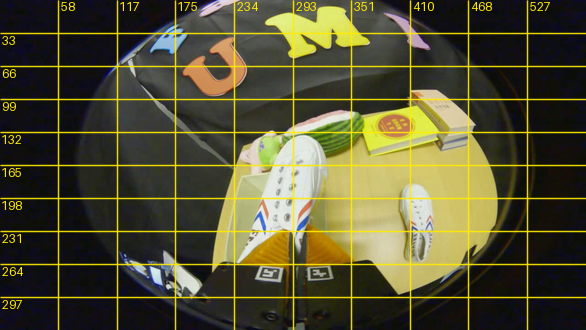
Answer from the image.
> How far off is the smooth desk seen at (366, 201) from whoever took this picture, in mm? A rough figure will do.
367
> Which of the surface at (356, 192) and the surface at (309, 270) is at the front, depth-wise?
surface at (309, 270)
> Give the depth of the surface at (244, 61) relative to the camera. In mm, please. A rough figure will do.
428
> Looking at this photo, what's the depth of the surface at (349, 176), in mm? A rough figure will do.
445
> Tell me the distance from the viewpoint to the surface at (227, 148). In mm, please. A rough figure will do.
858
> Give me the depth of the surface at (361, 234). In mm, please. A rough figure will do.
310
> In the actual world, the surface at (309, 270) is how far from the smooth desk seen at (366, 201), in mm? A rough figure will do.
359
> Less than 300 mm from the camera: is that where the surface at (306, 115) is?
no
